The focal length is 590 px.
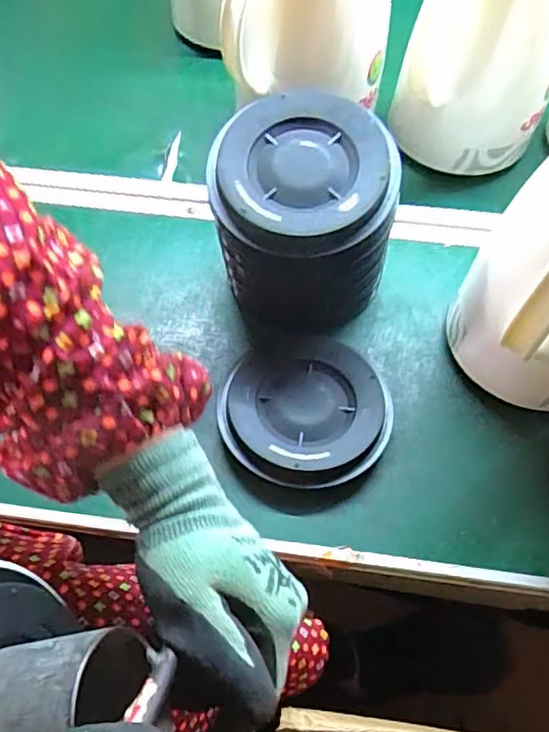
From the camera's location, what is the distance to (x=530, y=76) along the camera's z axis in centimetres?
64.7

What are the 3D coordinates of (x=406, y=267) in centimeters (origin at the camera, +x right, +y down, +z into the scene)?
(13.0, -9.2, 62.0)

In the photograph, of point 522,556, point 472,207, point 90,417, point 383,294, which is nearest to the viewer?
point 90,417

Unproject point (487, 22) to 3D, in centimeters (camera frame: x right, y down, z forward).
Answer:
(17.1, -27.2, 54.2)

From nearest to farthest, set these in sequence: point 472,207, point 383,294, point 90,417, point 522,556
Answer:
point 90,417 < point 522,556 < point 383,294 < point 472,207

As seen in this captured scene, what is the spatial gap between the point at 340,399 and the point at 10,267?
0.295 meters

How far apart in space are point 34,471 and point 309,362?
281 mm

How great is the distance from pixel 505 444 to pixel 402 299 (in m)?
0.172

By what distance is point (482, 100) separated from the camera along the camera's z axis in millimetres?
659

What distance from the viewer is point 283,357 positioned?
522 mm

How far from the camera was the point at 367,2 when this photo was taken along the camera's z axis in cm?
65.4

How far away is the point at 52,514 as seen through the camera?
448 mm

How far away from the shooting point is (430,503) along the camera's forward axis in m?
0.473

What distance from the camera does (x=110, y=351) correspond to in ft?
0.950

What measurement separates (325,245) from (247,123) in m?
0.118

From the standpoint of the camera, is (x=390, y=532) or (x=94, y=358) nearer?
(x=94, y=358)

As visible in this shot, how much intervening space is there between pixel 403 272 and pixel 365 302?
7.5cm

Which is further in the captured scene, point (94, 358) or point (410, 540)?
point (410, 540)

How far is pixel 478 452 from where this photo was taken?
50.7 cm

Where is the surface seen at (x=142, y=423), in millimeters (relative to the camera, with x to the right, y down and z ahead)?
(-68, 30, 292)

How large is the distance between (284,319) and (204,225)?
0.456 ft

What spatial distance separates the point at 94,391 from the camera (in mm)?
282
